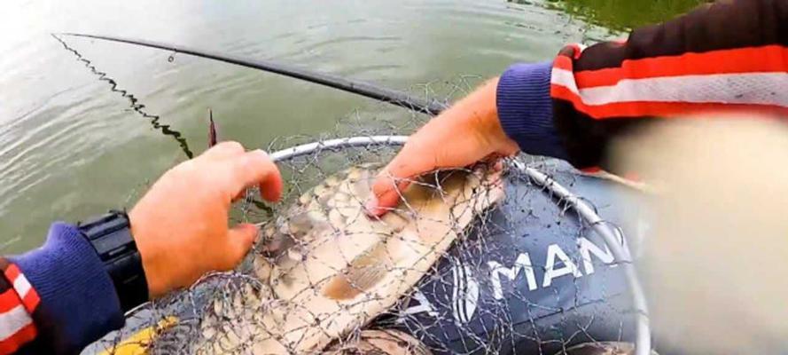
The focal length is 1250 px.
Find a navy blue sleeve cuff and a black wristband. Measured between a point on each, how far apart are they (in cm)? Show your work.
Navy blue sleeve cuff: pixel (529, 109), depth ≈ 103.8 cm
Black wristband: pixel (118, 256), depth ≈ 97.4 cm
Gap across the image ≈ 34.9 cm
Depth gap = 103.8 − 97.4 = 6.4 cm
Total distance = √(gap across the image² + depth gap²) = √(34.9² + 6.4²) = 35.5 cm
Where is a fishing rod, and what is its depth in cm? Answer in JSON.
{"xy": [290, 73], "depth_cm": 220.9}
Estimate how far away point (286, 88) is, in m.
2.726
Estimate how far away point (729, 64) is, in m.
0.914
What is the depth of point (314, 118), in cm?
255.8
